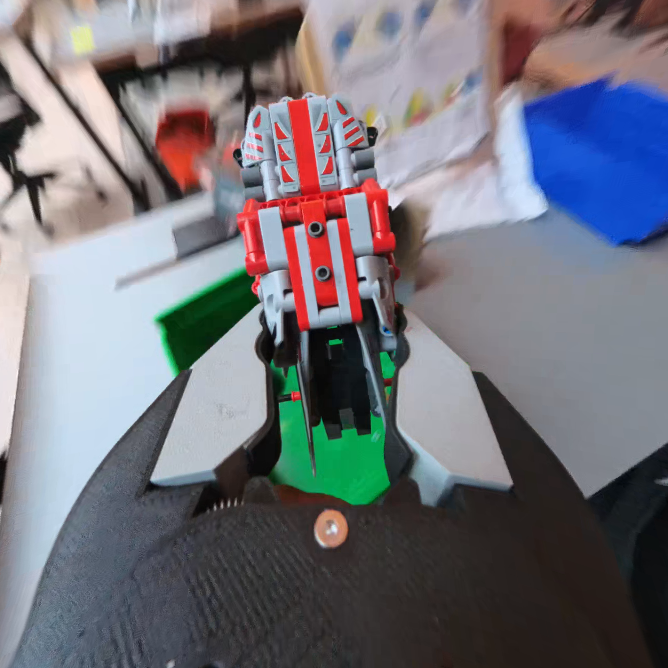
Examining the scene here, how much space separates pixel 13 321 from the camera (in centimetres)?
56.4

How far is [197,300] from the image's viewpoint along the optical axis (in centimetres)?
34.5

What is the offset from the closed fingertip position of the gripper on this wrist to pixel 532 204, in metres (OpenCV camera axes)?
(0.345, -0.211, 0.335)

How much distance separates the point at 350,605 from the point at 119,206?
241.8 cm

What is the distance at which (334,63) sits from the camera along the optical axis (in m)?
0.372

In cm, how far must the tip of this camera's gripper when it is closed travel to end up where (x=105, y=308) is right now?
51.2

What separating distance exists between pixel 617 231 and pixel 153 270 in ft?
2.561

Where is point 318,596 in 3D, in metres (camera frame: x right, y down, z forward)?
(-0.002, 0.040, 0.042)

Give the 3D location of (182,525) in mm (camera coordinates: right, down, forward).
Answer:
(-28, 35, 51)

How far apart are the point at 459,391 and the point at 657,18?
1.195m

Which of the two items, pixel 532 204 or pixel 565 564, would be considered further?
pixel 532 204

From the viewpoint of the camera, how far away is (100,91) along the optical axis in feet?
8.699

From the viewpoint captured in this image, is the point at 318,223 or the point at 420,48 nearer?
the point at 318,223

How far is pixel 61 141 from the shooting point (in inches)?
91.26

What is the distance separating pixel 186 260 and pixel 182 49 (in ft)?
4.343

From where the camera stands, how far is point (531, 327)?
39.6cm

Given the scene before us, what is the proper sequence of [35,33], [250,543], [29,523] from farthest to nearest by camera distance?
1. [35,33]
2. [29,523]
3. [250,543]

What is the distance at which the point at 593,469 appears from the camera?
0.998 ft

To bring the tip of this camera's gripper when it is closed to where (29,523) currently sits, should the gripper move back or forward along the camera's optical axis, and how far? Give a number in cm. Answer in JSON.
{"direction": "forward", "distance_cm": 17.3}

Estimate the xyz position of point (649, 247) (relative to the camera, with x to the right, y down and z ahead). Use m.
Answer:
(0.502, -0.137, 0.446)

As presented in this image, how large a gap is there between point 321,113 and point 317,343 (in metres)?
0.094

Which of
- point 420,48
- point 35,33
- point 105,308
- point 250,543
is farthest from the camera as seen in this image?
point 35,33

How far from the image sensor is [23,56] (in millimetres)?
2603

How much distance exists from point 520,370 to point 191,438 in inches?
16.07

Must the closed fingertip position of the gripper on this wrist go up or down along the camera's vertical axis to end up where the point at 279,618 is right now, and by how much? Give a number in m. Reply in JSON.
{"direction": "down", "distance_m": 0.056}

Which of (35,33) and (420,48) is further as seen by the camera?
(35,33)

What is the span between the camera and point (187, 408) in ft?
0.254
